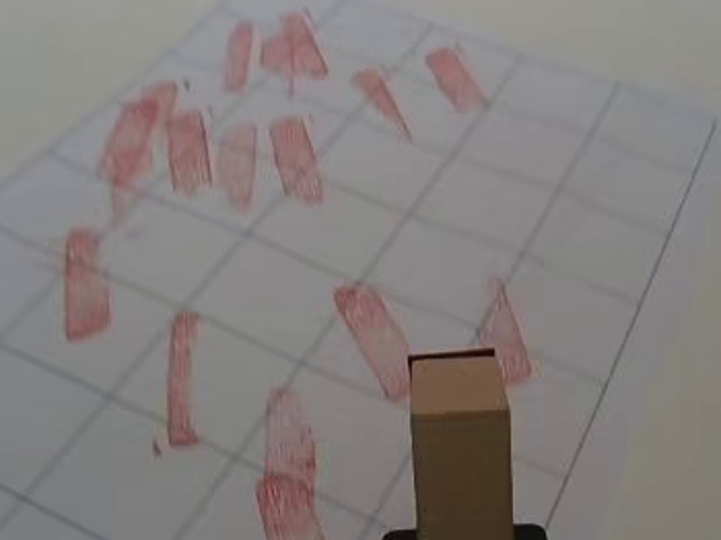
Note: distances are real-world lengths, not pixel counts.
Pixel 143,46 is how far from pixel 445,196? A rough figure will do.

0.13 m

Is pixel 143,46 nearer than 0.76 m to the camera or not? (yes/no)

yes

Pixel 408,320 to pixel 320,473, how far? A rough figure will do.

0.05 m

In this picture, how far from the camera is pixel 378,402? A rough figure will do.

0.22 m

